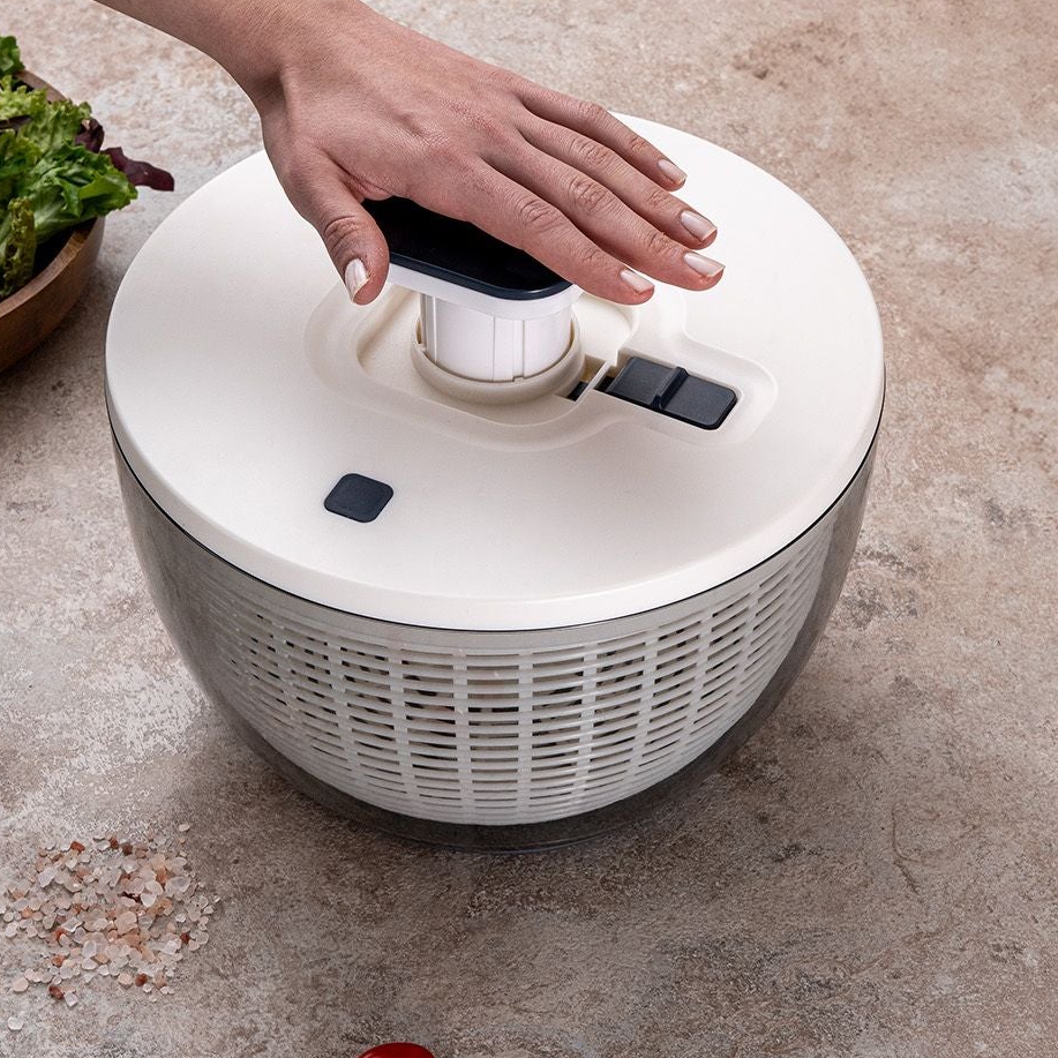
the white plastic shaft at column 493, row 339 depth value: 95.2 centimeters
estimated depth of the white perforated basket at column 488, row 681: 93.4 centimeters
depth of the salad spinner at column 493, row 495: 94.0 centimeters
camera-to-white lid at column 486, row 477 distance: 94.5 centimeters
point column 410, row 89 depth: 93.3 centimeters
